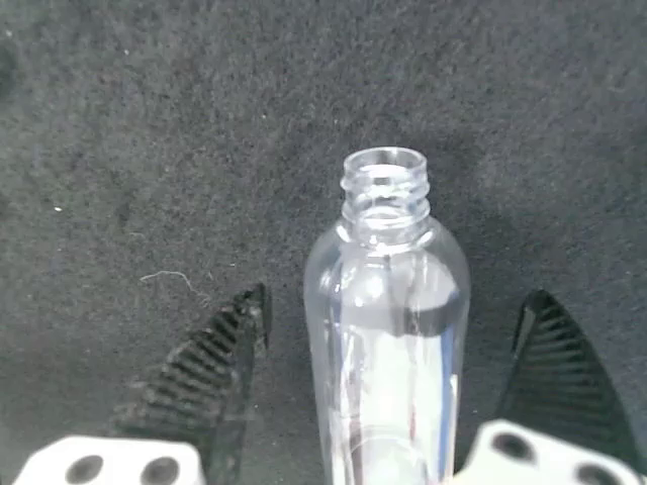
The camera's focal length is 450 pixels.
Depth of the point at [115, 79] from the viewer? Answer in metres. Roughly 0.119 metres.
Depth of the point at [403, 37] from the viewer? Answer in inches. The depth is 4.4 inches.
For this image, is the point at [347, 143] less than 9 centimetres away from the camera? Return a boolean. False
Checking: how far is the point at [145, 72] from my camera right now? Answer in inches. 4.6 inches or so.
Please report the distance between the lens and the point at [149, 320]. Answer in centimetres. I'd say 15.1 centimetres.
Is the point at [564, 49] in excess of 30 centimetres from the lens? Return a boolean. False
